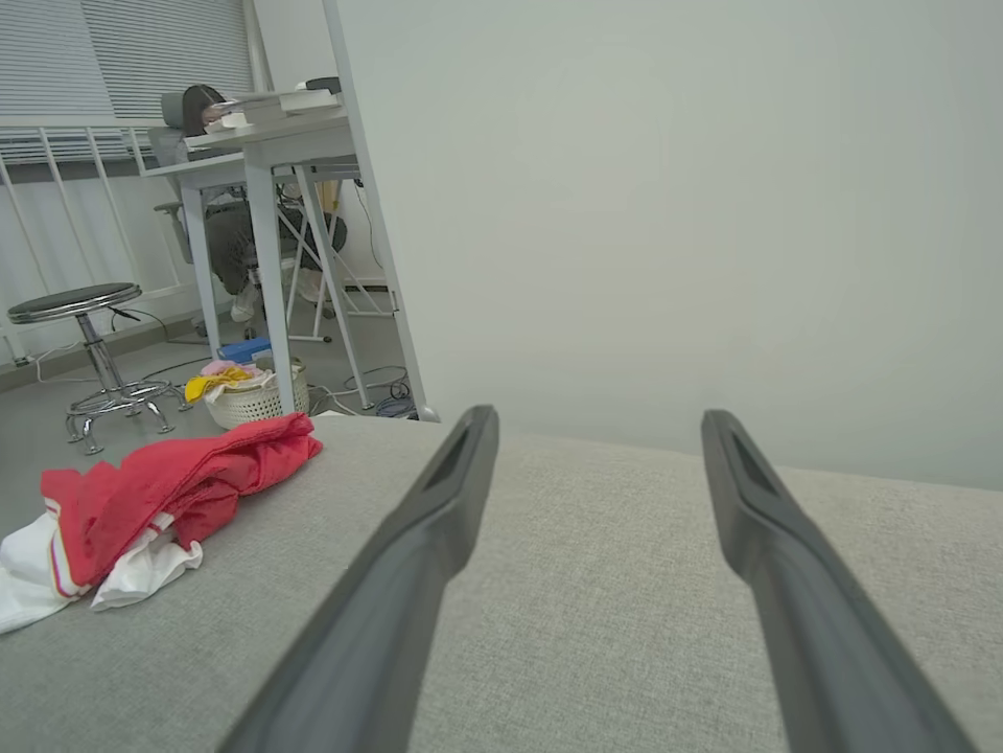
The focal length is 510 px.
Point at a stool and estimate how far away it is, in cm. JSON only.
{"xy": [124, 395], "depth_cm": 166.2}
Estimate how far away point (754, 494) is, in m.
0.084
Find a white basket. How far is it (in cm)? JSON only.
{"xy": [240, 406], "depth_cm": 145.4}
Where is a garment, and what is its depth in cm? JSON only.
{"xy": [96, 542], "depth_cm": 34.4}
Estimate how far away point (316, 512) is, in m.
0.424
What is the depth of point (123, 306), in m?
2.607
